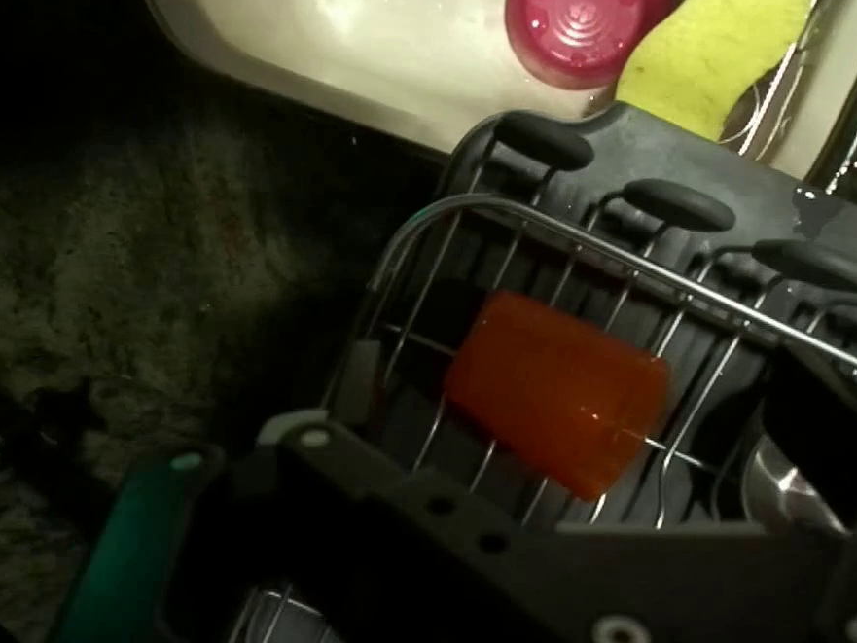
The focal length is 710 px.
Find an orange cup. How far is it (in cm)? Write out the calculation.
Location: (557, 384)
Edges: (465, 340), (643, 443)
Apparent size = sqrt((643 - 465)^2 + (443 - 340)^2) = 206 px
Actual size ≈ 8.9 cm
Depth = focal length * actual size / apparent size = 710 * 8.9 / 206 = 30.7 cm
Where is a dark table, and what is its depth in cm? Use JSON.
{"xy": [220, 244], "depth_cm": 42.1}
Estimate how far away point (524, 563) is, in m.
0.080
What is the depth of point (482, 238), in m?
0.375
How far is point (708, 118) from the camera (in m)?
0.431
